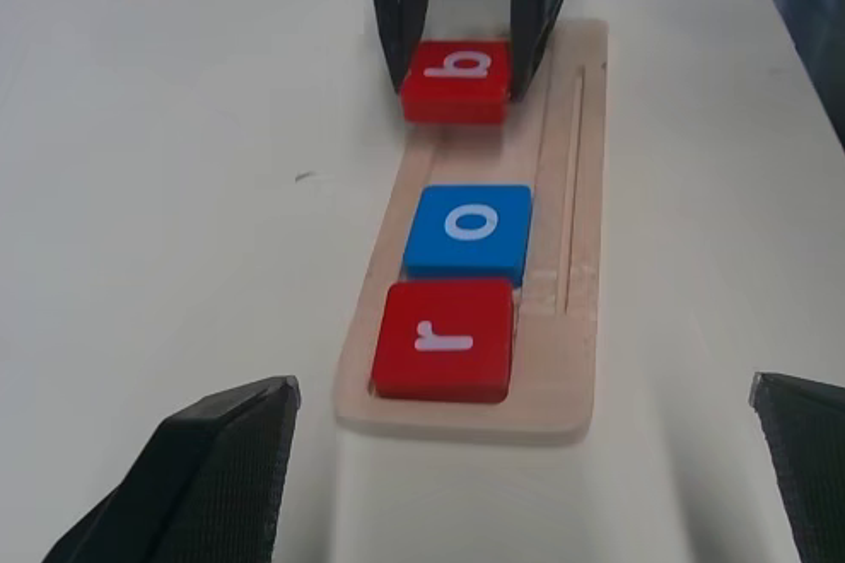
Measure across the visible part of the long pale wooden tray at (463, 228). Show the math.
Real size ≈ 5.7 cm
Edge pixels: (382, 225), (599, 233)
Apparent size = √((599 − 382)² + (233 − 225)²) = 217 px
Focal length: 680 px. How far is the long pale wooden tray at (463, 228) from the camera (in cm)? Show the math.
Distance from the camera = focal length × real size ÷ apparent size = 680 × 5.7 ÷ 217 = 17.9 cm
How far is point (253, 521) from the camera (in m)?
0.084
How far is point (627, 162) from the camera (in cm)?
19.6
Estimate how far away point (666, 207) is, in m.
0.184
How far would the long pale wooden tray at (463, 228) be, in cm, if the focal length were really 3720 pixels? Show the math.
Distance from the camera = focal length × real size ÷ apparent size = 3720 × 5.7 ÷ 217 = 97.7 cm
